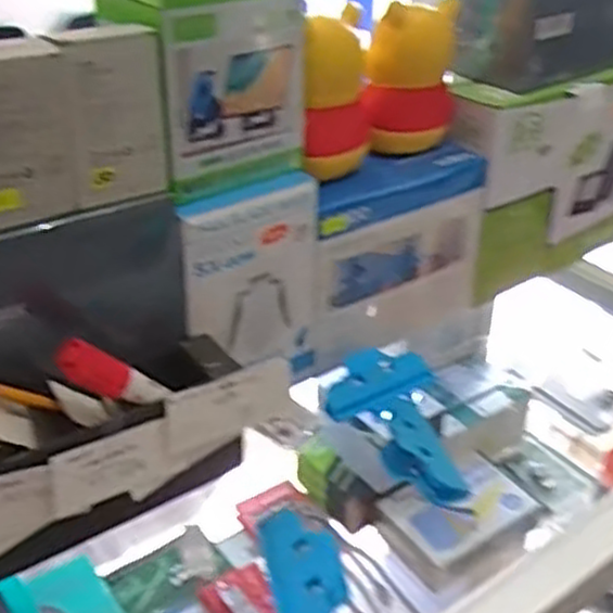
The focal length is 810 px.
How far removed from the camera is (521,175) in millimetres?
725

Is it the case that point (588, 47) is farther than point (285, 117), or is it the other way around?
point (588, 47)

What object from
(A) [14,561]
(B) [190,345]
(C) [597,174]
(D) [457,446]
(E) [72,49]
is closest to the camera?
(E) [72,49]

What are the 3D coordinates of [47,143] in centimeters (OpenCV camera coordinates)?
(-15.1, -9.5, 47.5)

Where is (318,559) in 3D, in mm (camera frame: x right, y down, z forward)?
(8, 156, 521)

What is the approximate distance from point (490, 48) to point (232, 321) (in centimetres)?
35.0

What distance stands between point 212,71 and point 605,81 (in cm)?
41.6

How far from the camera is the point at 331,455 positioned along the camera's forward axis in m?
0.886

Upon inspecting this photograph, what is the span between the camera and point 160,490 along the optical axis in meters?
0.558

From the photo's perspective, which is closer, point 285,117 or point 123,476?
point 123,476

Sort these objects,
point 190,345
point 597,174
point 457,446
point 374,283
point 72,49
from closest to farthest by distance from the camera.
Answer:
point 72,49 < point 190,345 < point 374,283 < point 597,174 < point 457,446

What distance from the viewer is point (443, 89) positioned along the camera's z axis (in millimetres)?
696

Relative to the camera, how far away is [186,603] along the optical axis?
804 mm

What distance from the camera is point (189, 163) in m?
0.545

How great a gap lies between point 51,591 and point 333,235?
43.3 centimetres

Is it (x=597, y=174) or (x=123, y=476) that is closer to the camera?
(x=123, y=476)

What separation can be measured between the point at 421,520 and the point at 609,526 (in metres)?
0.314

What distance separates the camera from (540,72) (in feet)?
2.349

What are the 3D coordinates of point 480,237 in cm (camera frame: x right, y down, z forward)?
(15.9, -6.4, 73.8)

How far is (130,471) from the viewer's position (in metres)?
0.531

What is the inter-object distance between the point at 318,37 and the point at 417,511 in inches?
19.52

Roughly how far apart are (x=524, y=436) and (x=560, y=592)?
1.651 feet

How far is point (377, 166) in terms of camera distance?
2.218ft
